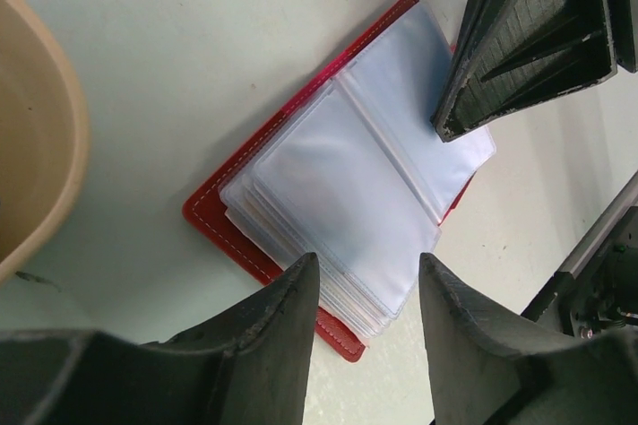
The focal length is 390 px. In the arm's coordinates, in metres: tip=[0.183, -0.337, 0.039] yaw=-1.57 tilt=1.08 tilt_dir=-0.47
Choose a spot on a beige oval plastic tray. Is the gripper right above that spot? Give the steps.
Beige oval plastic tray: pixel (38, 112)
Where the gripper would land: (344, 259)
Gap right in the picture ≈ -0.098 m
Gap up in the picture ≈ 0.046 m
Picture right, in the arm's axes = (cos(yaw), sin(yaw)) = (cos(-1.57), sin(-1.57)) = (0.001, -1.000)
Picture up, in the arm's axes = (-sin(yaw), cos(yaw)) = (1.000, 0.001)
Move = gap right × picture right + gap up × picture up = -0.098 × (0.001, -1.000) + 0.046 × (1.000, 0.001) = (0.046, 0.098) m
New position = tip + move = (0.183, -0.337) + (0.046, 0.098) = (0.229, -0.239) m
Distance to move = √(0.046² + 0.098²) = 0.108 m
Lined up (within 0.02 m)? 0.108 ≥ 0.02, so no
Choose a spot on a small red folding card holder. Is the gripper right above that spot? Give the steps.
Small red folding card holder: pixel (204, 208)
Where the gripper would land: (344, 259)
Gap right in the picture ≈ -0.052 m
Gap up in the picture ≈ 0.021 m
Picture right, in the arm's axes = (cos(yaw), sin(yaw)) = (cos(-1.57), sin(-1.57)) = (0.001, -1.000)
Picture up, in the arm's axes = (-sin(yaw), cos(yaw)) = (1.000, 0.001)
Move = gap right × picture right + gap up × picture up = -0.052 × (0.001, -1.000) + 0.021 × (1.000, 0.001) = (0.021, 0.052) m
New position = tip + move = (0.183, -0.337) + (0.021, 0.052) = (0.204, -0.285) m
Distance to move = √(0.021² + 0.052²) = 0.056 m
Lined up (within 0.02 m)? 0.056 ≥ 0.02, so no
